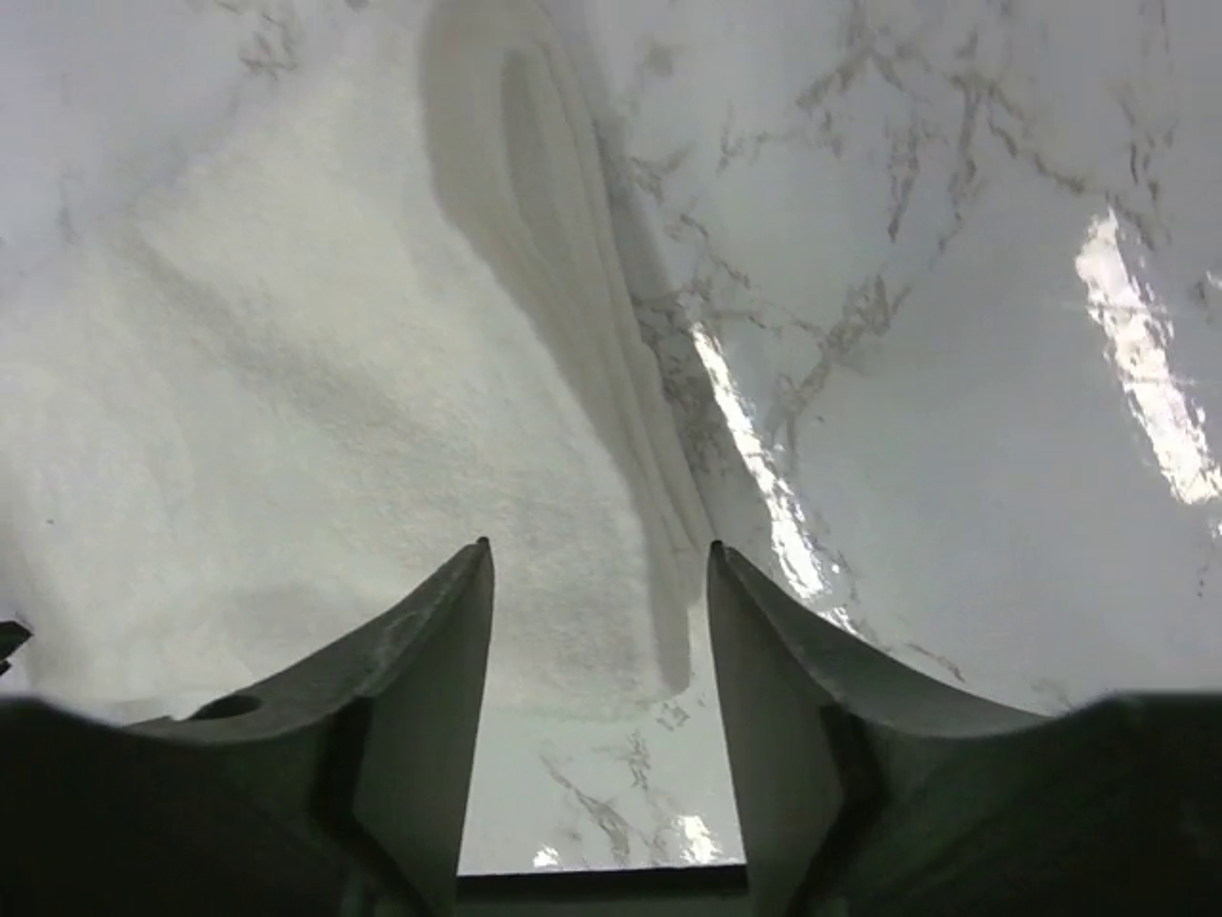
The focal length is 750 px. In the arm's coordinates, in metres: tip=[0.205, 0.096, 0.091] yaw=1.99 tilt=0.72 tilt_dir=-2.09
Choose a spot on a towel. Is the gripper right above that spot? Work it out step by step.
Towel: pixel (350, 354)
Going straight down, the gripper lands at: (726, 459)
Gap right in the picture ≈ -0.114 m
Gap up in the picture ≈ 0.028 m
Picture right, in the arm's axes = (cos(yaw), sin(yaw)) = (cos(1.99), sin(1.99)) = (-0.407, 0.913)
Picture up, in the arm's axes = (-sin(yaw), cos(yaw)) = (-0.913, -0.407)
Move = gap right × picture right + gap up × picture up = -0.114 × (-0.407, 0.913) + 0.028 × (-0.913, -0.407) = (0.021, -0.115) m
Target = tip + move = (0.205, 0.096) + (0.021, -0.115) = (0.226, -0.019) m
Distance to move = √(0.021² + (-0.115)²) = 0.117 m
Lined up (within 0.02 m)? 0.117 ≥ 0.02, so no
